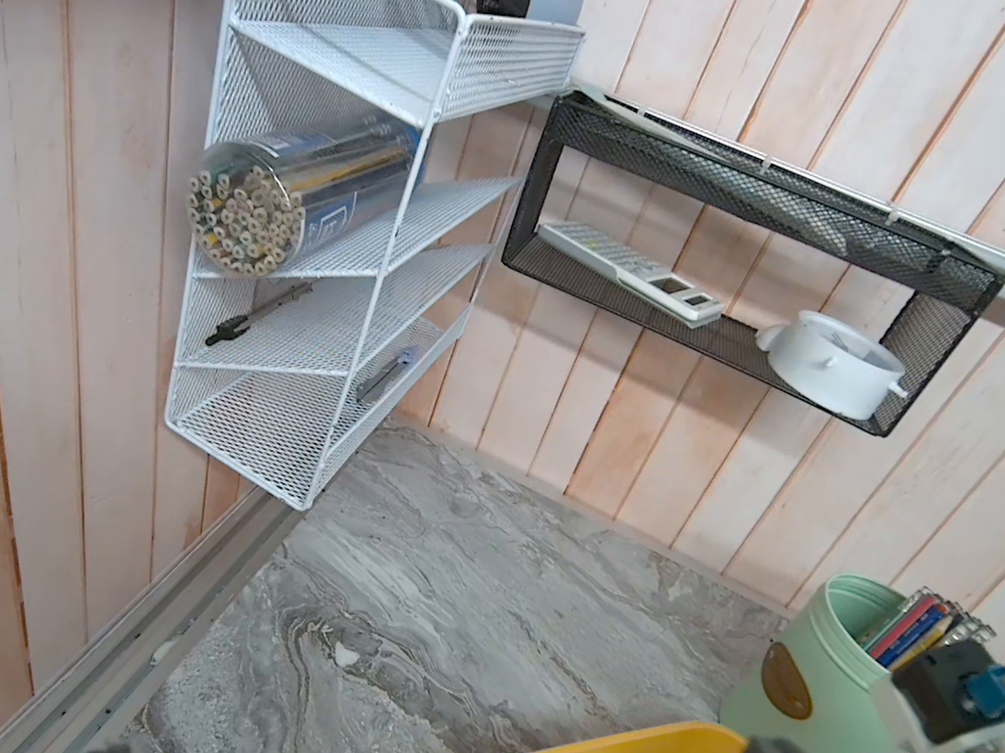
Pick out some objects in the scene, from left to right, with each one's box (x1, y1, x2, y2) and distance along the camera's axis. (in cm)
- white mesh shelf: [168, 306, 468, 507], 47.7 cm
- white mesh shelf: [194, 178, 522, 279], 46.0 cm
- white remote control: [537, 220, 724, 328], 56.4 cm

